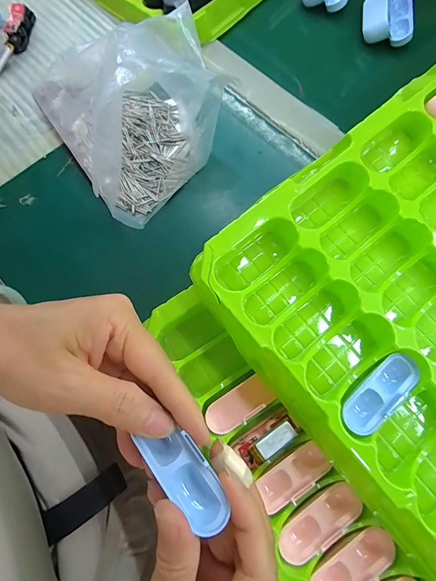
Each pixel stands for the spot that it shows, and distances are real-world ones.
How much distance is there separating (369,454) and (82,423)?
237 millimetres

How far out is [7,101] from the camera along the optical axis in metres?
0.35

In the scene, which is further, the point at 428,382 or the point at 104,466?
the point at 104,466

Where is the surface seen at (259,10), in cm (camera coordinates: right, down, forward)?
(5.0, -33.7, 39.7)

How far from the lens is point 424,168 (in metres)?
0.30

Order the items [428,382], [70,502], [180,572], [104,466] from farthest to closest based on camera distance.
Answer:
1. [104,466]
2. [70,502]
3. [428,382]
4. [180,572]

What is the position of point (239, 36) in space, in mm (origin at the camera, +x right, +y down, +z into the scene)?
(25, -300, 389)

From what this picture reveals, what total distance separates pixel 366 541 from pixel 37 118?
467 millimetres

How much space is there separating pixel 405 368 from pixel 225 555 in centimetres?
16.4

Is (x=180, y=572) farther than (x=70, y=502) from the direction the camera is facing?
No

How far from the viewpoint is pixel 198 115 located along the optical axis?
0.31 metres

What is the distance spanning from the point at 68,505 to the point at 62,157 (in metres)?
0.32

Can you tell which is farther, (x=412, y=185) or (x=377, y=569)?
(x=412, y=185)

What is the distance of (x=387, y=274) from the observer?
0.27m

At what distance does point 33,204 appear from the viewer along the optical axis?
325 millimetres

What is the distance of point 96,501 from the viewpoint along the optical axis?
29.2 cm

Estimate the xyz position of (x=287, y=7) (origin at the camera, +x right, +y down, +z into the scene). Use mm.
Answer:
(84, -343, 401)

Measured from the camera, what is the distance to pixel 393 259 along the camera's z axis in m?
0.28

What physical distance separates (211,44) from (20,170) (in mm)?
253

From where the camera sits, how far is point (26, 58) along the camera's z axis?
0.37m

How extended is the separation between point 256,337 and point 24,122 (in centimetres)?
33.0

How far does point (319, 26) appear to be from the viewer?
0.40 metres

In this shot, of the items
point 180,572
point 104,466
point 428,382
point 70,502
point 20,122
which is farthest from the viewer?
point 20,122
